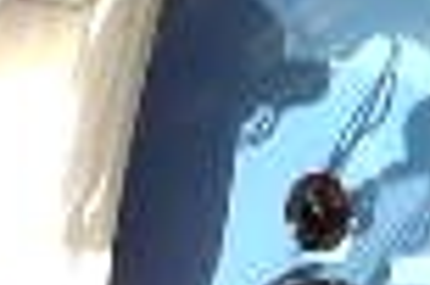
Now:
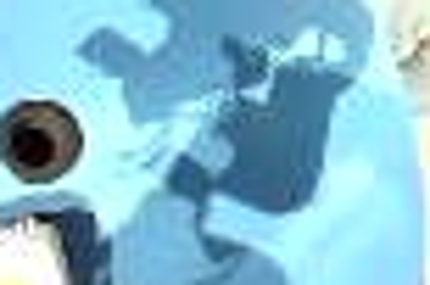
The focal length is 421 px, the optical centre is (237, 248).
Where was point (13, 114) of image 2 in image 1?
[301, 186]
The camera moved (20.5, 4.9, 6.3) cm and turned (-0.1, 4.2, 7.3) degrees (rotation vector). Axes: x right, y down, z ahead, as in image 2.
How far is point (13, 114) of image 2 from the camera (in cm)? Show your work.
In image 1: (301, 186)
Lens distortion: too large to triangulate
Depth ≈ 30.8 cm
